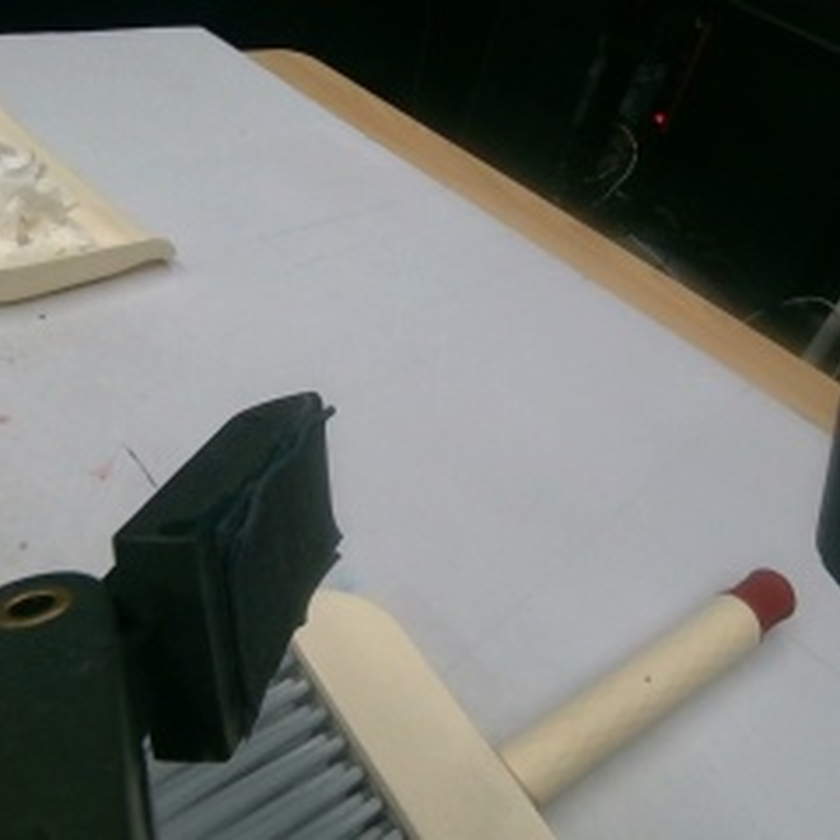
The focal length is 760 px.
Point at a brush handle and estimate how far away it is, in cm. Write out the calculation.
Position in the image: (673, 666)
Edge pixels: (634, 657), (670, 705)
Apparent size = √((670 − 634)² + (705 − 657)²) = 60 px
True size ≈ 1.8 cm
Depth = focal length × true size ÷ apparent size = 760 × 1.8 ÷ 60 = 22.8 cm
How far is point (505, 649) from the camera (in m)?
0.261
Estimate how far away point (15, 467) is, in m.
0.260
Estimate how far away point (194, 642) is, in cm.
6.7
